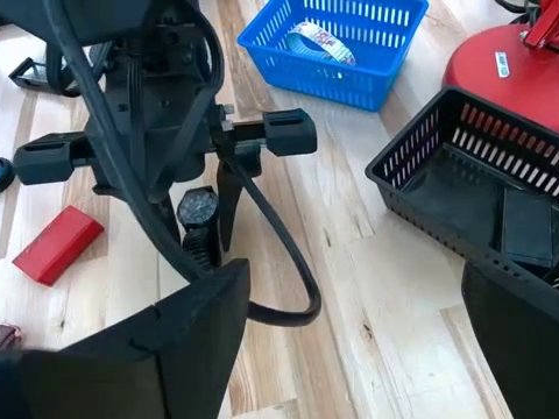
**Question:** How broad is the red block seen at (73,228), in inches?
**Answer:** I'd say 1.4 inches.

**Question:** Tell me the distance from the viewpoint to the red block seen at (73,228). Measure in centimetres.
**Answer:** About 31.3 centimetres.

